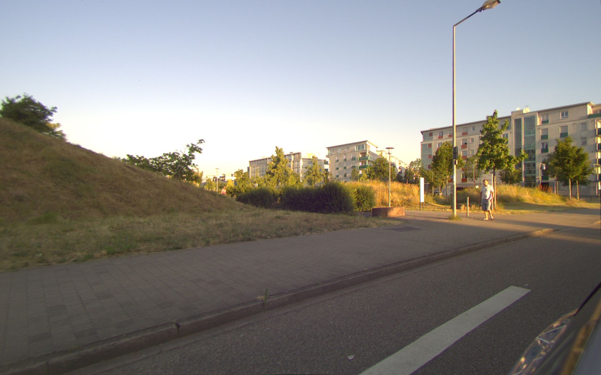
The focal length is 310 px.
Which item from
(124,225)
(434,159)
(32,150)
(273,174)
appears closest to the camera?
(124,225)

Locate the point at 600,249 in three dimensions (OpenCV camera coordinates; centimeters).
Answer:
(733, 153, 749)

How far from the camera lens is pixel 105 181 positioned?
14.6 meters

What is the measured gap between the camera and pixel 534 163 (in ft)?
228

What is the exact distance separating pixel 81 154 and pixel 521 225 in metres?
19.7

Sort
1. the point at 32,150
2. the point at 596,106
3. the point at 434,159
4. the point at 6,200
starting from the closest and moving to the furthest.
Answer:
1. the point at 6,200
2. the point at 32,150
3. the point at 434,159
4. the point at 596,106

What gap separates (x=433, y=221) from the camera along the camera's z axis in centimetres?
1175

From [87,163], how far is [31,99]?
927 cm

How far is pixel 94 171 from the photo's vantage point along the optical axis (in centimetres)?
1483

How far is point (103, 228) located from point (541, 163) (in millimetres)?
82191

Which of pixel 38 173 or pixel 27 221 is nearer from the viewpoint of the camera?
pixel 27 221

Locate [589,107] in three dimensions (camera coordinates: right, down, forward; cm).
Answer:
(5750, -1443, 6100)

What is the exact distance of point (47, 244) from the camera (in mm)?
6346

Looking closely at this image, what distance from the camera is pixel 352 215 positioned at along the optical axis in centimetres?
1376

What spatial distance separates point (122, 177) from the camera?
15497 mm

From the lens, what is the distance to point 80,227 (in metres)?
9.30

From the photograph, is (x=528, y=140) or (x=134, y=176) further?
(x=528, y=140)

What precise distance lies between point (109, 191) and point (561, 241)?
1660cm

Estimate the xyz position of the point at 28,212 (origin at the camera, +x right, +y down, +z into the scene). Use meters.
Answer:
(-9.21, 0.96, 10.71)

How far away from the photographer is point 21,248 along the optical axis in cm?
604

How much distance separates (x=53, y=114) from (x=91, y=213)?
14236 mm

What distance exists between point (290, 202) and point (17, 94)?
19.1m

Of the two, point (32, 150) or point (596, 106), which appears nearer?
point (32, 150)
